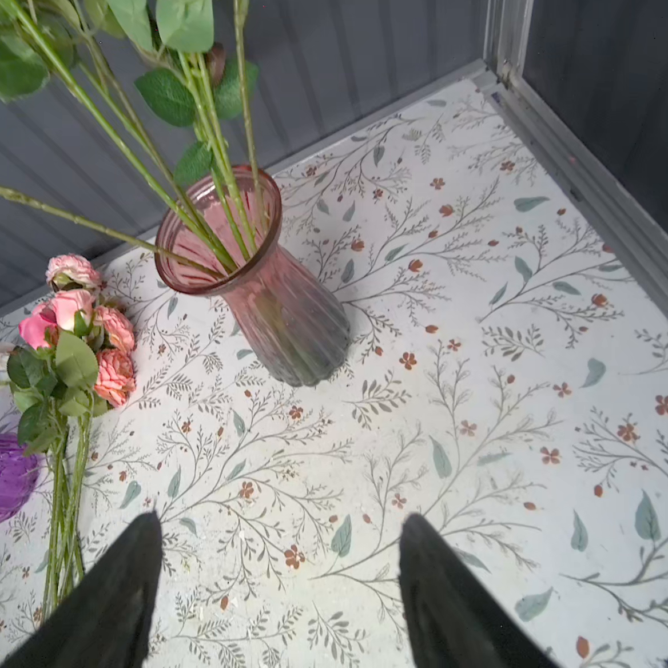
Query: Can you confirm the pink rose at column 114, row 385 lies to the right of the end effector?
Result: No
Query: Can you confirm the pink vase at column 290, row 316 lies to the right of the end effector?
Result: Yes
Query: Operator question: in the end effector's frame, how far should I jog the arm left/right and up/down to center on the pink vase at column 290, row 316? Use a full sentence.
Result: It's 1.2 centimeters to the right and 5.8 centimeters down in the gripper's frame.
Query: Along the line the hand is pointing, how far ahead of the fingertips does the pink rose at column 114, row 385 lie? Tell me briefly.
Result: Approximately 33.8 centimeters.
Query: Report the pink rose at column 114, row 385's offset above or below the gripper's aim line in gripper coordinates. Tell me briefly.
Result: Move the gripper 20.5 centimeters down.
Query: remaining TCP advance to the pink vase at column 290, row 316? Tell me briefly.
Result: Looks like 22.6 centimeters.
